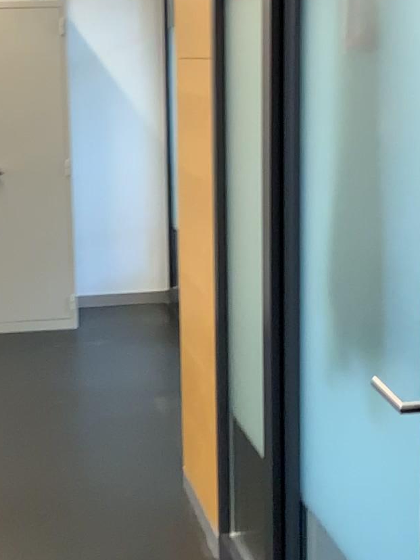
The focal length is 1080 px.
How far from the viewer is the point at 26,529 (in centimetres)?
370

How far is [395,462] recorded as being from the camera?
2089 millimetres

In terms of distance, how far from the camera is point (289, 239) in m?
2.54

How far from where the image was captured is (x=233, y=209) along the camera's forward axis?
306cm

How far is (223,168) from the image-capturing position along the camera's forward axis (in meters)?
3.19

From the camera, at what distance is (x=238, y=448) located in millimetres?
3200

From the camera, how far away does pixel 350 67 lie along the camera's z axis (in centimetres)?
221

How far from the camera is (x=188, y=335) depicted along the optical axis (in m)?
3.66

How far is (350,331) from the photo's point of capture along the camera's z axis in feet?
7.45
